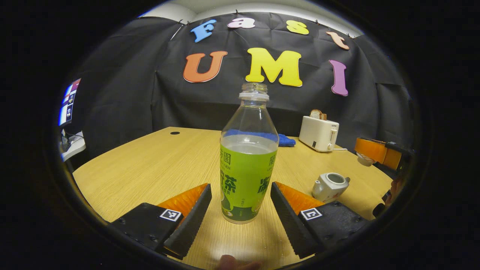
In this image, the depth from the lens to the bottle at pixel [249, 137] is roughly 10.3 centimeters.
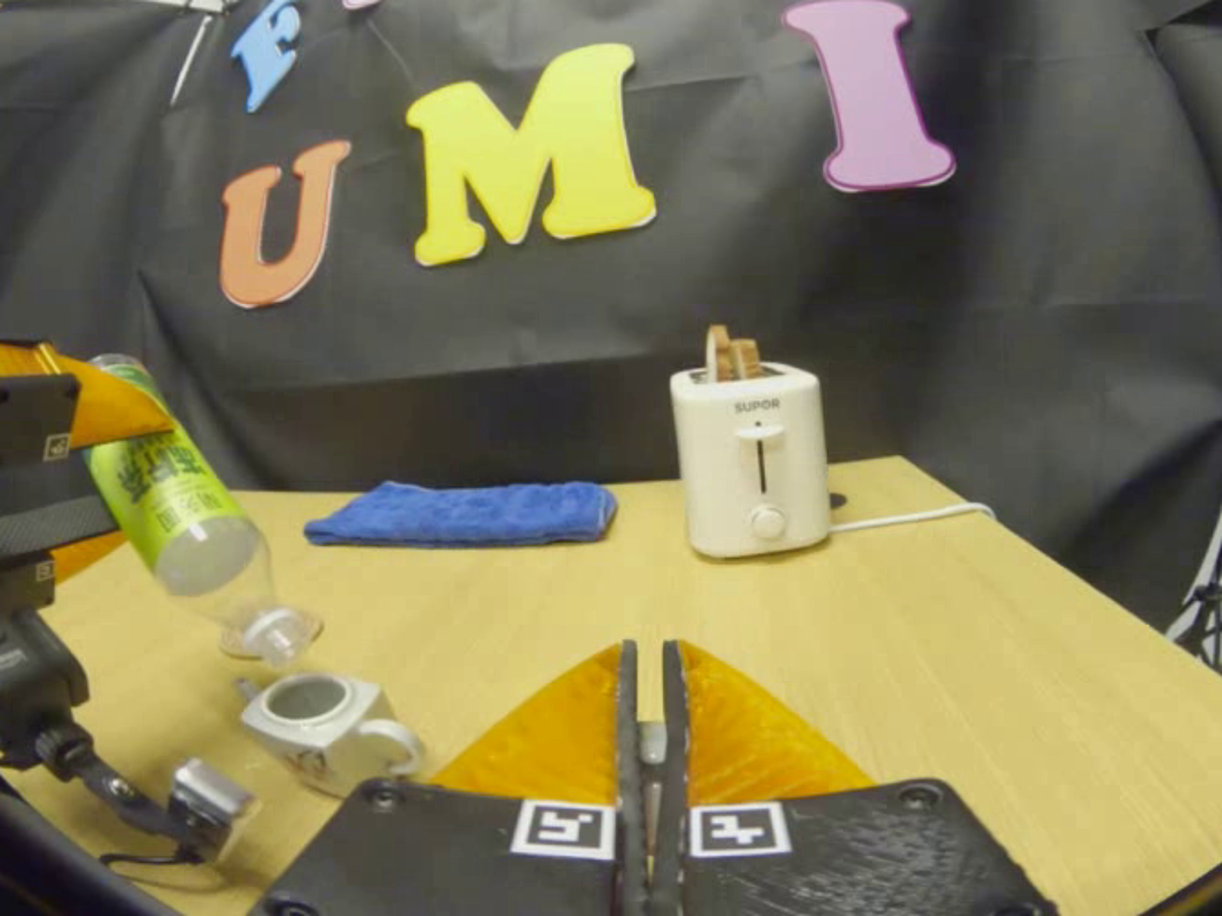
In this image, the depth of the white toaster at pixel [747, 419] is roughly 45.2 centimeters.
